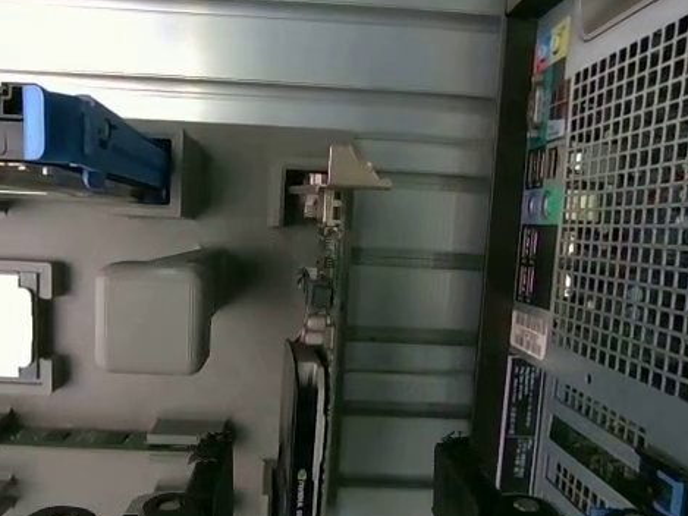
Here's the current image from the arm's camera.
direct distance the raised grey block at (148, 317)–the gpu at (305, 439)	9.7 cm
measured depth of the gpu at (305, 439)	21.8 cm
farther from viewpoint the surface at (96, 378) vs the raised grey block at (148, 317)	The surface at (96, 378)
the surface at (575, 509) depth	24.7 cm
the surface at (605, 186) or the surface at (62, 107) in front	The surface at (62, 107)
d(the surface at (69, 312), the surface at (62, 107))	18.0 cm
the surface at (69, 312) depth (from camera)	28.0 cm
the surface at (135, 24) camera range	28.3 cm
